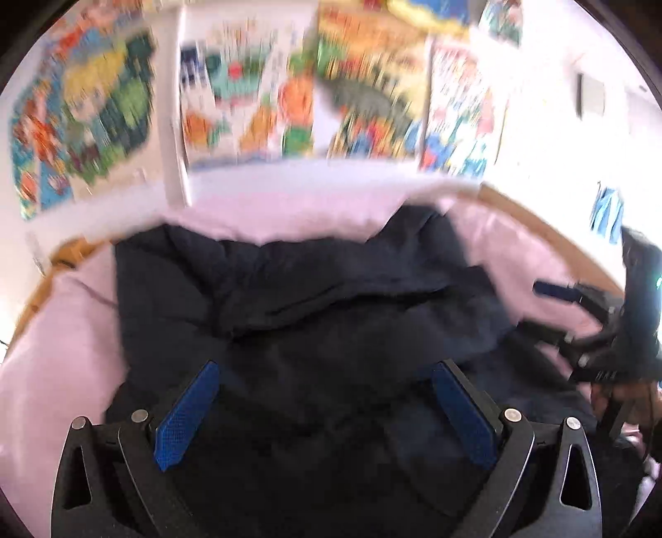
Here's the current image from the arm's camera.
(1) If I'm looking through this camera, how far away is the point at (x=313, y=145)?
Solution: 18.5 inches
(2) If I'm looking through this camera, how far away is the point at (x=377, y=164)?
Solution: 21.1 inches
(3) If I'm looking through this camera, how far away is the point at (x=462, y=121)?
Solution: 19.4 inches
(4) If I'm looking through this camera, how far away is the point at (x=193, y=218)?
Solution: 14.5 inches
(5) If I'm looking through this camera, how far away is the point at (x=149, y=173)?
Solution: 15.5 inches
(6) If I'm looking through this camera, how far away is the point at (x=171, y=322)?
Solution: 8.6 inches
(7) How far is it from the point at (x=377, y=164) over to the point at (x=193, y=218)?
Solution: 16.4 inches
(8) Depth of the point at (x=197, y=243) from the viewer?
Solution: 11.0 inches
